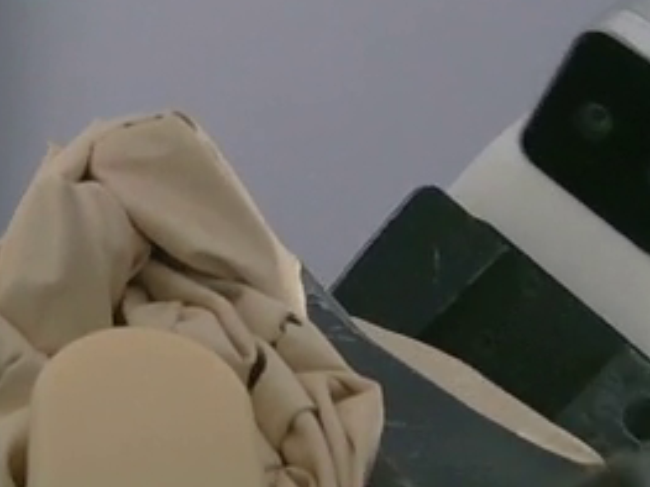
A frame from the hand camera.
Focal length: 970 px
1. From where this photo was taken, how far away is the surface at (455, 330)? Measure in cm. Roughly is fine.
21
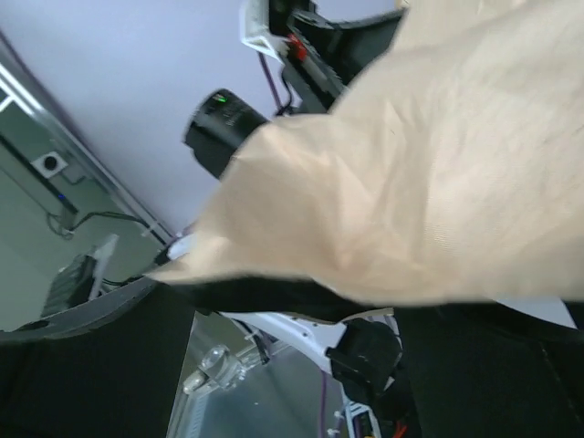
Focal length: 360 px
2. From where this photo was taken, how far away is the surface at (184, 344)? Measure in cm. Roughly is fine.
13
